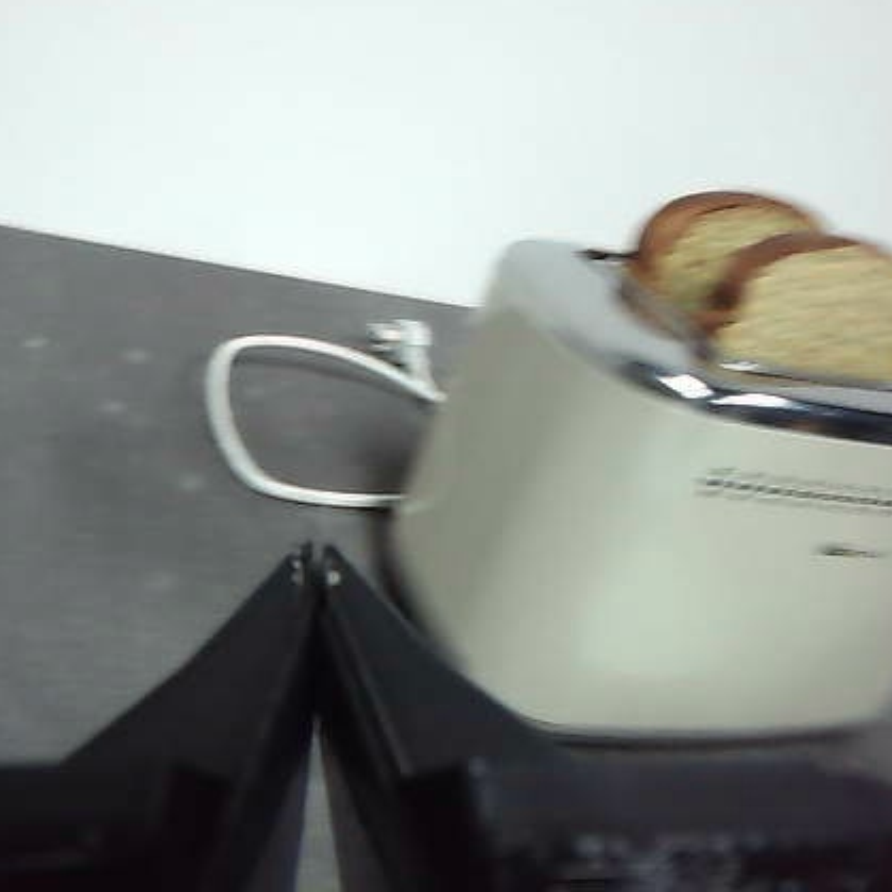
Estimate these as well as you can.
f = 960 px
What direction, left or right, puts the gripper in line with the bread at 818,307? right
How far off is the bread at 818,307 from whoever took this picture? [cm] ~38.2 centimetres
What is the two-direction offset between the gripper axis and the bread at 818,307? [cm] right: 19.8 centimetres and down: 3.5 centimetres
